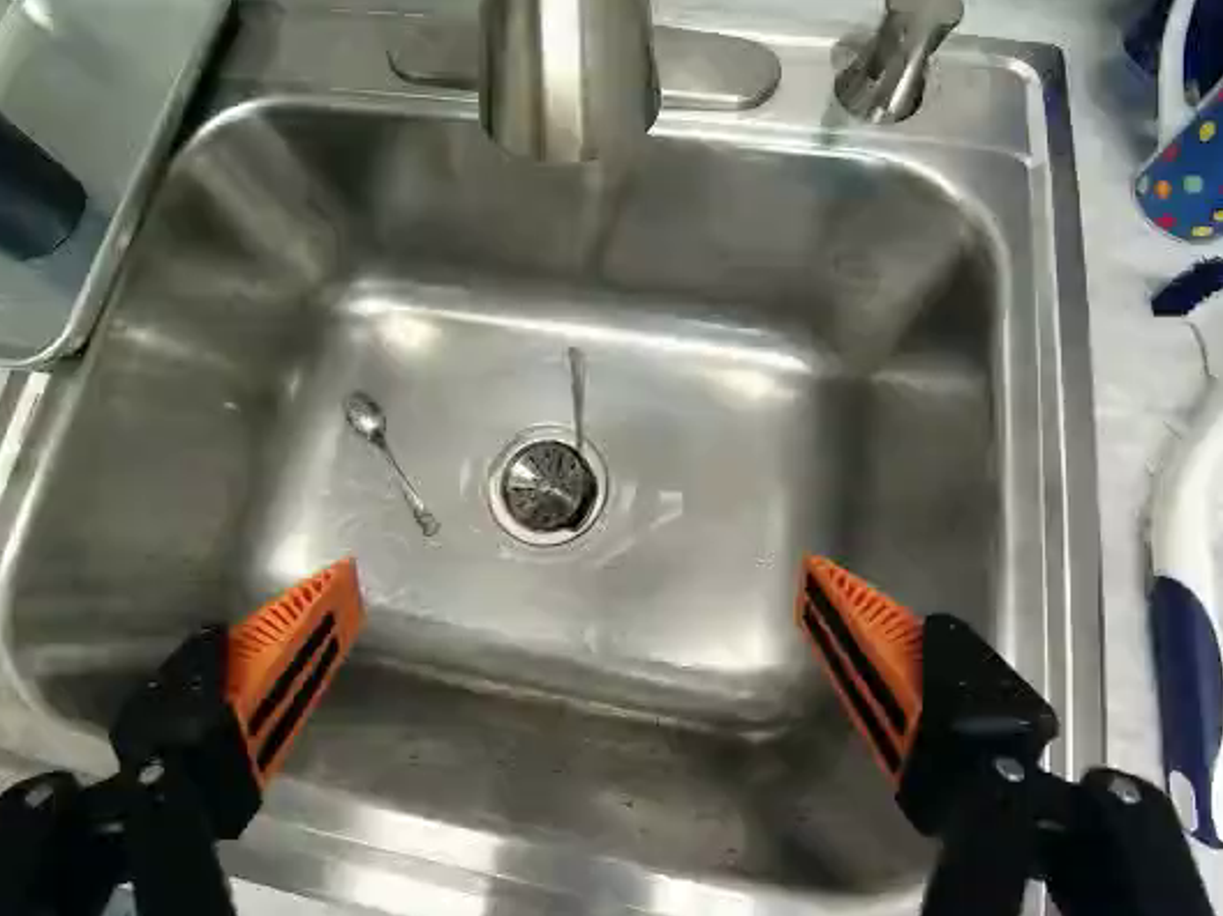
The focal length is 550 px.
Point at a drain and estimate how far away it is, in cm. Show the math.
Position in the image: (549, 489)
Edges: (495, 461), (597, 512)
Apparent span = sqrt((597 - 495)^2 + (512 - 461)^2) = 114 px
Real span ≈ 10.8 cm
Depth = focal length * real span / apparent span = 550 * 10.8 / 114 = 52.1 cm
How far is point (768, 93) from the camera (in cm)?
35.2
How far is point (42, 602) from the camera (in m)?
0.329
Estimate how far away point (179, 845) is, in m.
0.091
